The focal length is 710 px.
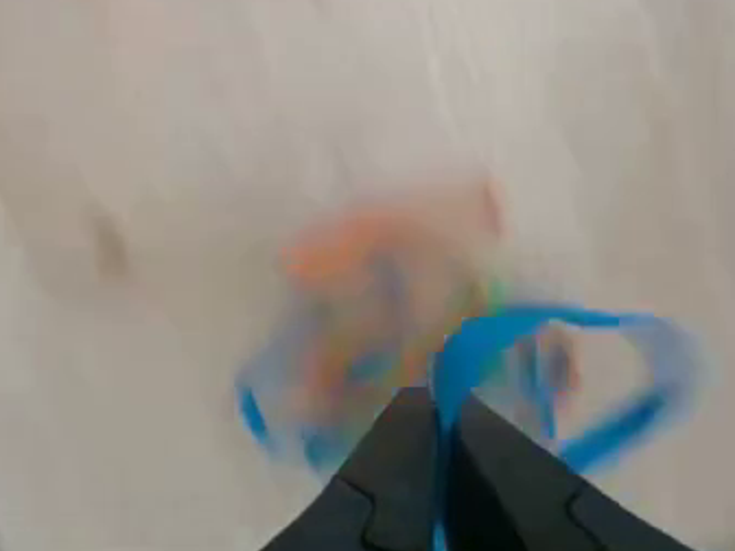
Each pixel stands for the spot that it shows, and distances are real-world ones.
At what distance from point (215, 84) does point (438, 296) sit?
10.5cm

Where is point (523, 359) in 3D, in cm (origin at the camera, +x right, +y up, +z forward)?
(5.8, -3.1, 26.1)

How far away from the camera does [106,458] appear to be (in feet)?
0.78

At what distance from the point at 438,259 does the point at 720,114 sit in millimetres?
124

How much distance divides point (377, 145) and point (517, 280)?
2.78 inches

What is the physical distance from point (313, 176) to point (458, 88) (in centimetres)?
6.0

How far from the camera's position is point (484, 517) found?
0.08 meters

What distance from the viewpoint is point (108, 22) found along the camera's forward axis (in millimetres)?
230

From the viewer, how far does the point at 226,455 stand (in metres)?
0.24

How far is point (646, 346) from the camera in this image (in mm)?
270

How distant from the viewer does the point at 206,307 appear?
0.791ft

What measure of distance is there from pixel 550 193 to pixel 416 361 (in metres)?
0.08

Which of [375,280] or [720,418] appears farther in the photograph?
[720,418]

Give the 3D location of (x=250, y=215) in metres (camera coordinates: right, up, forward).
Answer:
(-0.039, 0.020, 0.242)

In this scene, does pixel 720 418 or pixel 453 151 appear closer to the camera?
pixel 453 151

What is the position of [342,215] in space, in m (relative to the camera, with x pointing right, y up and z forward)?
(-0.009, 0.021, 0.247)

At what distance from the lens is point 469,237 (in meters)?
0.26

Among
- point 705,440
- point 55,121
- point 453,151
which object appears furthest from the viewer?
point 705,440

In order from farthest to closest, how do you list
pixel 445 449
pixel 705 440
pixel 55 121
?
pixel 705 440
pixel 55 121
pixel 445 449

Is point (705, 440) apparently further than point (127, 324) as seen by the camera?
Yes

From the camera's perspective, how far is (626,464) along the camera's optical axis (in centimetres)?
27.2

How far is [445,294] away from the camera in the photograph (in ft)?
0.83

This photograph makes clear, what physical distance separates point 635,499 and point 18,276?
23.9cm
